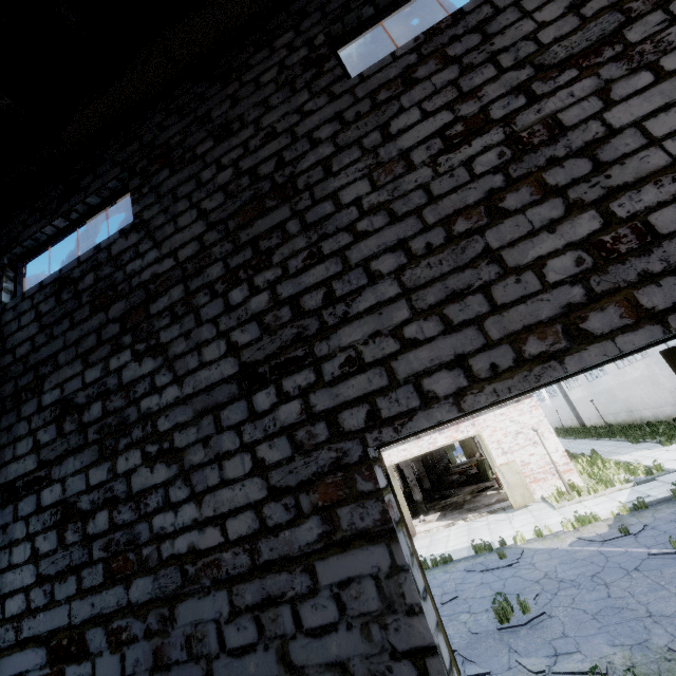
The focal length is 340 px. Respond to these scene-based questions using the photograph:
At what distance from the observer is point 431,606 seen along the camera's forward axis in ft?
8.86

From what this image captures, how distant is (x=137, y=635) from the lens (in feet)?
10.6

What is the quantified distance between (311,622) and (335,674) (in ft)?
1.20

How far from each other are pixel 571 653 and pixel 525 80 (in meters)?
9.18

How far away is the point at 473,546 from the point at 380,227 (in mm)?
14135

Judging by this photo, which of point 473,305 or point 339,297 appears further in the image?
point 339,297

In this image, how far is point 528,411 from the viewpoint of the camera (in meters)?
18.9

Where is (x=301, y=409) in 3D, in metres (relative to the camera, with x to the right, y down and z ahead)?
(-0.35, 0.68, 3.25)

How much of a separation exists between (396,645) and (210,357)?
3059mm

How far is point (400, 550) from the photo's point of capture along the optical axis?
2645 millimetres

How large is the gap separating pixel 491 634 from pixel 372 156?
990cm

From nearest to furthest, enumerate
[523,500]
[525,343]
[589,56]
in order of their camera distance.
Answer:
[525,343]
[589,56]
[523,500]

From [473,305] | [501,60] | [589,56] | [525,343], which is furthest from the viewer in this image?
[501,60]

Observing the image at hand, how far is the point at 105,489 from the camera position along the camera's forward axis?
12.6 ft

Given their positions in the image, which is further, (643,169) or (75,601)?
(75,601)

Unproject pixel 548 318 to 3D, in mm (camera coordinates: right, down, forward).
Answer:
(1686, -156, 2705)

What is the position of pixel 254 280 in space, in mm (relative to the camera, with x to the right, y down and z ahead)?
(-959, -658, 3861)

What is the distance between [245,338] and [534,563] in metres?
12.0

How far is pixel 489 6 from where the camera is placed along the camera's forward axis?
370 cm

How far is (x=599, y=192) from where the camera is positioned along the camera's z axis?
2.82 meters

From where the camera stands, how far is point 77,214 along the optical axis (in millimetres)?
5723

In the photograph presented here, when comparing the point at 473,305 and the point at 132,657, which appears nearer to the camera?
the point at 473,305
